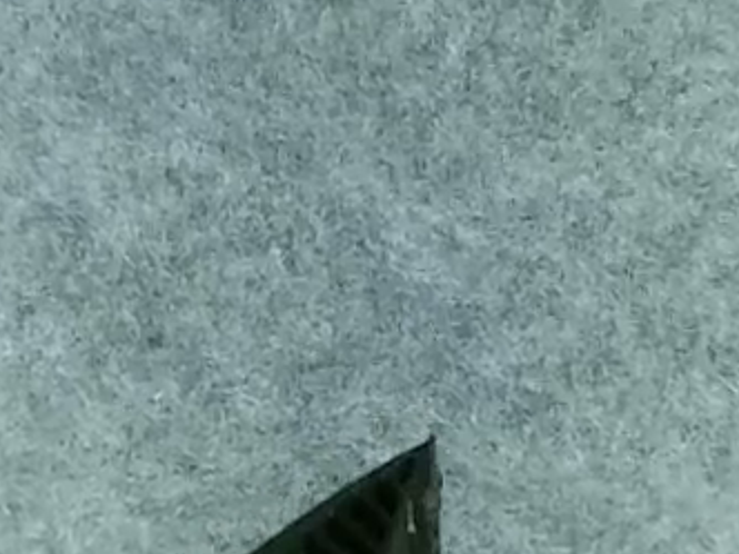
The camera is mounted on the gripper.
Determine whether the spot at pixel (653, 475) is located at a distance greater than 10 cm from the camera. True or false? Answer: true
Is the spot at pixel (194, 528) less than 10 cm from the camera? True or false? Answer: false
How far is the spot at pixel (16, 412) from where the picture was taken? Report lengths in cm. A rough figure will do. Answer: 21 cm
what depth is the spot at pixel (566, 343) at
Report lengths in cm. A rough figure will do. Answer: 19 cm
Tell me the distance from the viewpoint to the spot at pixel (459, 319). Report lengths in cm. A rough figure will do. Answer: 19 cm
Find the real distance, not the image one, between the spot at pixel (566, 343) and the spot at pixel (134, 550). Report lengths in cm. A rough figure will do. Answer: 9 cm
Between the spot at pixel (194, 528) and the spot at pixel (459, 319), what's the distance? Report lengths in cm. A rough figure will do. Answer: 7 cm
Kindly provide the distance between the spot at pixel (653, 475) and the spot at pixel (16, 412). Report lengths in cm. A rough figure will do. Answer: 13 cm
